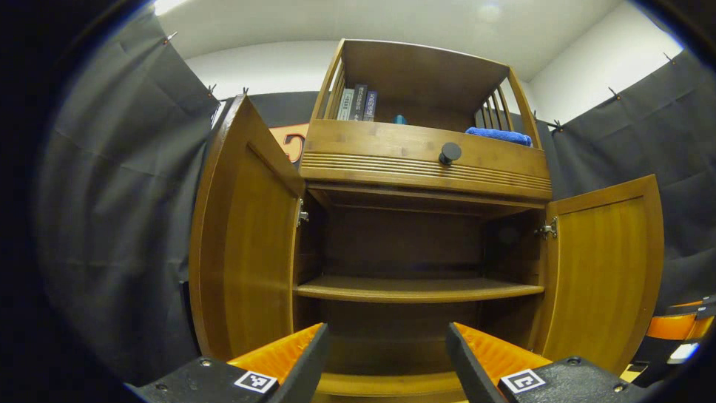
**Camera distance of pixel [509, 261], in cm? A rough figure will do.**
Close to 54 cm.

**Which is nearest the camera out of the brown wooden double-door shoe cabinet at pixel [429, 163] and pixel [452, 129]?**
That's the brown wooden double-door shoe cabinet at pixel [429, 163].

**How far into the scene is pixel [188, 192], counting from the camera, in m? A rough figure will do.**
Pixel [188, 192] sits about 0.83 m away.

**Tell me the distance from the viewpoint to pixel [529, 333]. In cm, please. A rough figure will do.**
Estimated at 37 cm.

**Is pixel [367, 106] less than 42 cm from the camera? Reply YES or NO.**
NO

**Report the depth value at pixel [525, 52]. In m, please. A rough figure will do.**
Estimated at 1.42 m.

